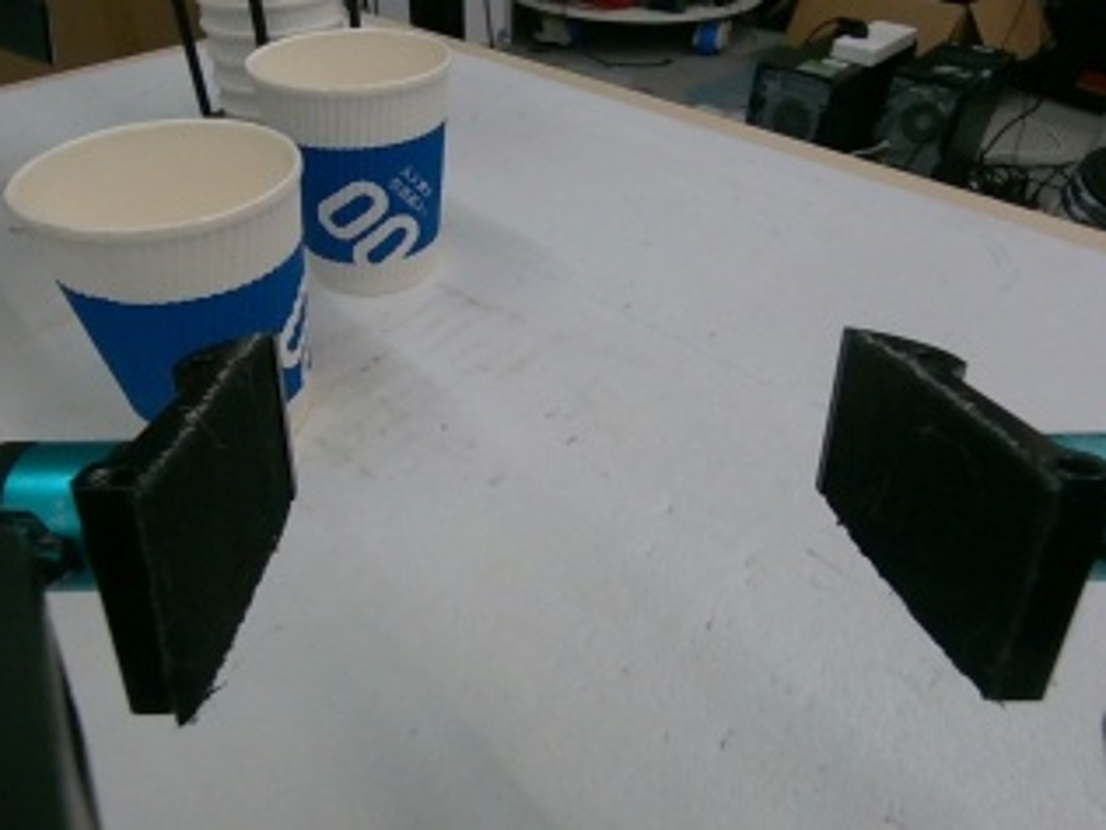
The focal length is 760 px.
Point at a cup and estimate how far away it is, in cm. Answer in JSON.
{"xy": [155, 204], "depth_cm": 24.0}
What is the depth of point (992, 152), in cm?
200.7
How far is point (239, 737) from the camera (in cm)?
18.5
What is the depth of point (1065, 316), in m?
0.318
